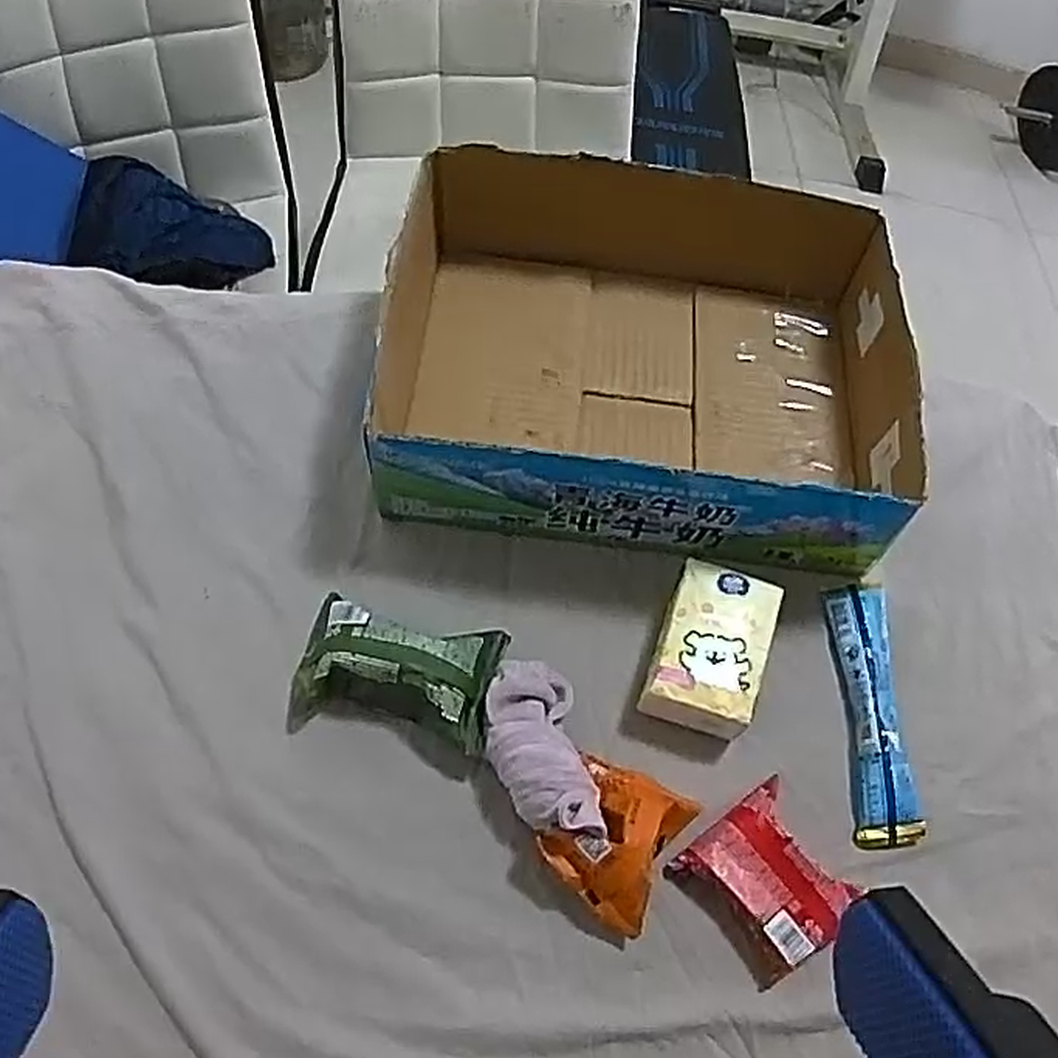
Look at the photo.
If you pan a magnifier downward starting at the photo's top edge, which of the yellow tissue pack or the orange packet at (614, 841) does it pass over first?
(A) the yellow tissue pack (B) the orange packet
(A) the yellow tissue pack
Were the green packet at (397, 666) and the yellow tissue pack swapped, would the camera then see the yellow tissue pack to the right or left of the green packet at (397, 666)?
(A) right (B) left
(B) left
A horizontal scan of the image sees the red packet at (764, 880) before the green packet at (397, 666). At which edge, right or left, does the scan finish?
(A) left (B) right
(A) left
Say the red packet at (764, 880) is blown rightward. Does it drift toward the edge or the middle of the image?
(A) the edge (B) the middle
(A) the edge
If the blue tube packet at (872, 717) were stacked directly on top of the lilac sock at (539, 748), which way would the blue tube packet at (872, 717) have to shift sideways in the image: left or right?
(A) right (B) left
(B) left
